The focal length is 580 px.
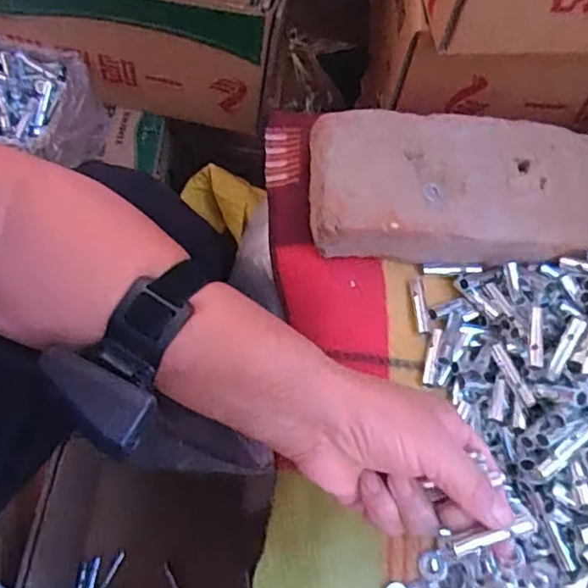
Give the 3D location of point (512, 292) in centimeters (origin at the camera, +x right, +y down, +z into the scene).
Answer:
(16.0, -0.3, 44.8)

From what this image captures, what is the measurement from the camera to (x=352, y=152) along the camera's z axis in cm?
43.5

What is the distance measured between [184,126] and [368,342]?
45.7 centimetres

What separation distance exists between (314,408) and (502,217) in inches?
8.36

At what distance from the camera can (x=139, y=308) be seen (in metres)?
0.315

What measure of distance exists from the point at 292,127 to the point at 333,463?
30.4 cm

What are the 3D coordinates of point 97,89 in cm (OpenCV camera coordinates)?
(-22.1, -23.0, 62.4)

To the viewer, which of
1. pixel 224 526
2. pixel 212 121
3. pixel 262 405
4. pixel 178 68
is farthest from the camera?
pixel 224 526

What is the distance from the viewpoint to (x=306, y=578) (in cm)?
38.1

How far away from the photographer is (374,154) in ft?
1.446

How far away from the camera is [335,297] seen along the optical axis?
1.457 ft

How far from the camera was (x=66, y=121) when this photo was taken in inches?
22.13

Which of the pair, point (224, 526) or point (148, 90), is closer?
point (148, 90)

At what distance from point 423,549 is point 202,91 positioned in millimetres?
465

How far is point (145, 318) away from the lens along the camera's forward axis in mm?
312

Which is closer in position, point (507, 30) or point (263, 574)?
point (263, 574)

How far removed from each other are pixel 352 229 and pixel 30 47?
41.6 centimetres

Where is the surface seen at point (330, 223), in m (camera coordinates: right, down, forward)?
(0.025, -0.052, 0.421)

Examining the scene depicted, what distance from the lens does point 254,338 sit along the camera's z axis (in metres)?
0.322

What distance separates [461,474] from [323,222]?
0.629 ft

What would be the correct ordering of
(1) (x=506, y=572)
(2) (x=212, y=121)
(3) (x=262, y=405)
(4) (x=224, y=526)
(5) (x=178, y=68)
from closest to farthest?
(3) (x=262, y=405)
(1) (x=506, y=572)
(5) (x=178, y=68)
(2) (x=212, y=121)
(4) (x=224, y=526)

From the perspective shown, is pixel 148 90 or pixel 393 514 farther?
pixel 148 90

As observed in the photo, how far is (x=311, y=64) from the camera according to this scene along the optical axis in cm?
113.2
